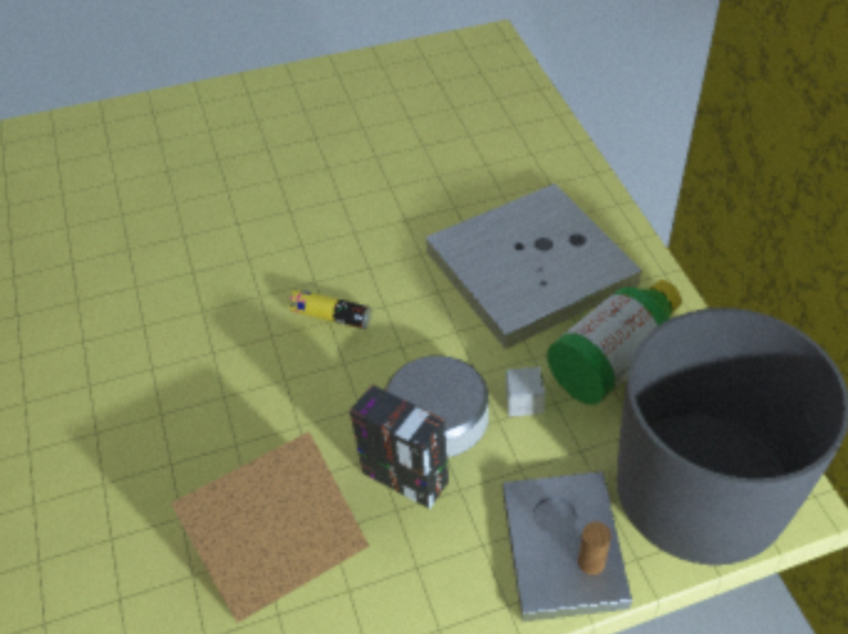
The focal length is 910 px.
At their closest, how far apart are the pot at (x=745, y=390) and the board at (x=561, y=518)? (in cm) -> 1.0
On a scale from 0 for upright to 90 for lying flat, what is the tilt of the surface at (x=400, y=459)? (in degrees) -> 0
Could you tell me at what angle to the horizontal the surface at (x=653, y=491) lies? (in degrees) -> 87
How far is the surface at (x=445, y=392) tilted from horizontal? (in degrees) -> 0
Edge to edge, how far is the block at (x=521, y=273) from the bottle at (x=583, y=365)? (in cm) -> 2.4
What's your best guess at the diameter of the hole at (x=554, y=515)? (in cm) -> 3.3
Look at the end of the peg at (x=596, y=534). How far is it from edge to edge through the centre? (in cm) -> 2.0
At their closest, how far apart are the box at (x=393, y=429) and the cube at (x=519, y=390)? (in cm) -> 8.0
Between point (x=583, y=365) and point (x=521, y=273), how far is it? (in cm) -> 14.2
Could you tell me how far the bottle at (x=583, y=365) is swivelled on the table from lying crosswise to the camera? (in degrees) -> 43
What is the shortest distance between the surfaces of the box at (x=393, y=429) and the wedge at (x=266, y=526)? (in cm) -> 2.7
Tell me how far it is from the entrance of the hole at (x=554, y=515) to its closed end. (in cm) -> 0.5
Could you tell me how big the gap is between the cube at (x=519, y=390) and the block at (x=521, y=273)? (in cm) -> 4.5
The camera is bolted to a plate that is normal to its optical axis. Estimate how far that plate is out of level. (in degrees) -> 42
